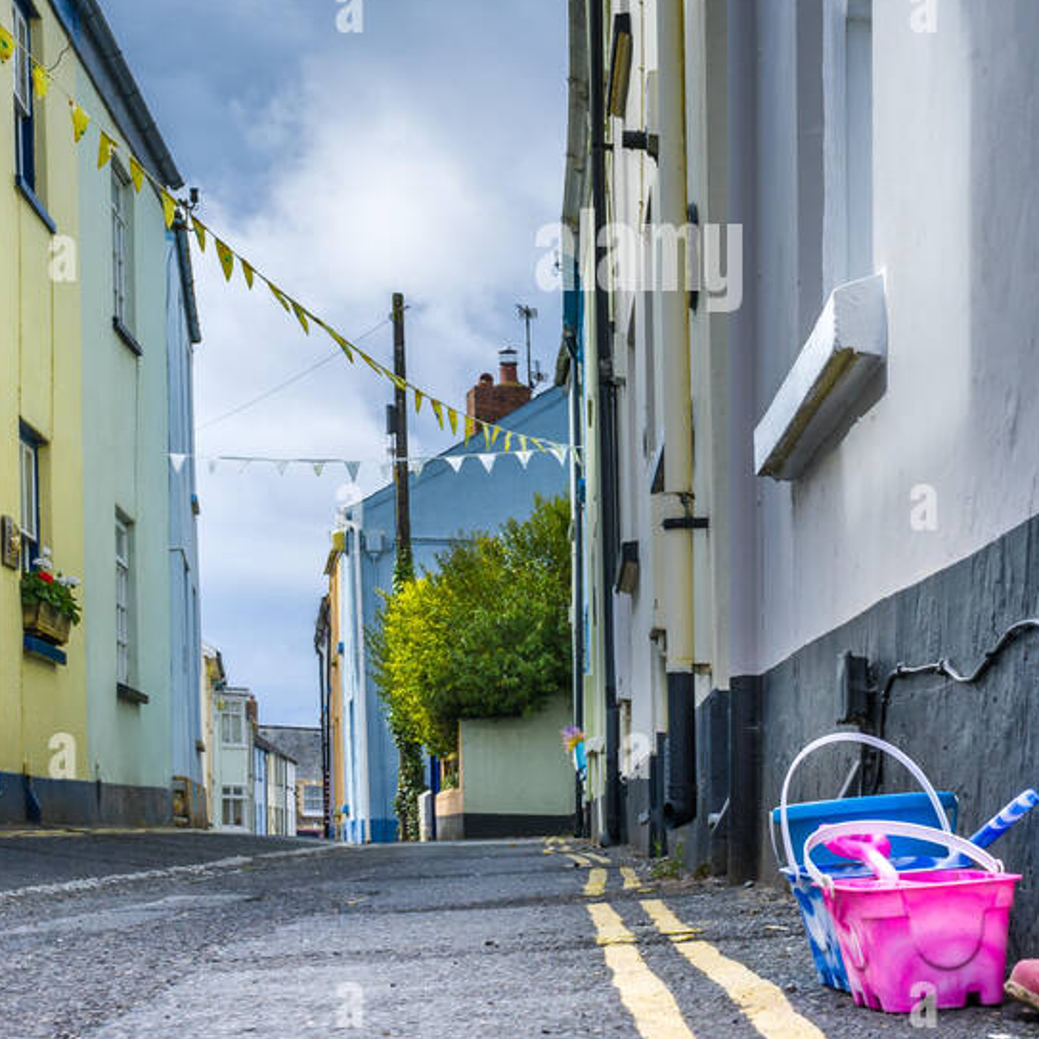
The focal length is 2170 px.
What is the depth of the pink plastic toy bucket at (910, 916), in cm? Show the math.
Opposite edges: (807, 876), (1016, 876)
Physical size ~ 31.2 cm
Size in the image = 1016 - 807 = 209 px
Depth = focal length * physical size / size in the image = 2170 * 31.2 / 209 = 323.9 cm
